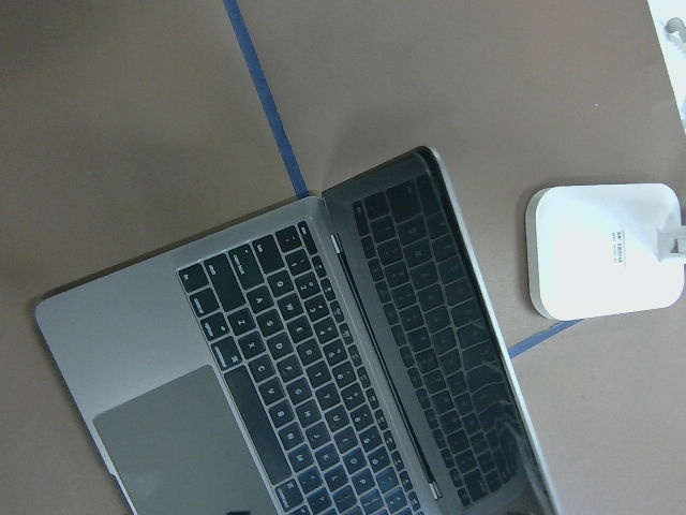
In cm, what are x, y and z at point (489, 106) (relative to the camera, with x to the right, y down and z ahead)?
(12.8, -13.5, 43.7)

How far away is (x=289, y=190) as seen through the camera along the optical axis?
385 millimetres

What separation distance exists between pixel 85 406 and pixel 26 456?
0.049 m

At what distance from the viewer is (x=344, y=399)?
39.7 cm

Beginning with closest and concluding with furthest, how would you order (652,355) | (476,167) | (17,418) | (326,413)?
(17,418)
(326,413)
(476,167)
(652,355)

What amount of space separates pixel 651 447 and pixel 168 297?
484 mm

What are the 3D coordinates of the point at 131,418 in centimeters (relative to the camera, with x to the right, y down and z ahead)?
(-14.9, 11.1, 35.0)

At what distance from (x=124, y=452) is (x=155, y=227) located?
0.521ft

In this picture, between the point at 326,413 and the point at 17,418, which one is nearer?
the point at 17,418

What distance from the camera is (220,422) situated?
1.208ft

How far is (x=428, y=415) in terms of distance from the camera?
0.414 metres

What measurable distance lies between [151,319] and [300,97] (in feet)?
0.656

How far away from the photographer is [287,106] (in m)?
0.383

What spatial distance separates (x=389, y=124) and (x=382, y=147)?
0.020 metres

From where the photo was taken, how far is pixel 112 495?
1.144ft

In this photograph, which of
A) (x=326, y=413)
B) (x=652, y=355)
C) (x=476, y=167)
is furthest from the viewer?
(x=652, y=355)

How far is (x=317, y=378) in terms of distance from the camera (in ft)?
1.282

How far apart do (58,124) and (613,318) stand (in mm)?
500

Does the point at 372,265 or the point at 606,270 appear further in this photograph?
the point at 606,270

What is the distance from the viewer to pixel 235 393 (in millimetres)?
371

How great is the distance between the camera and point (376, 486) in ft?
1.336

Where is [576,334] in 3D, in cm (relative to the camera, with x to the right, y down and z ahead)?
(21.9, 6.9, 46.9)

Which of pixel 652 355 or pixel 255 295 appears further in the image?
pixel 652 355
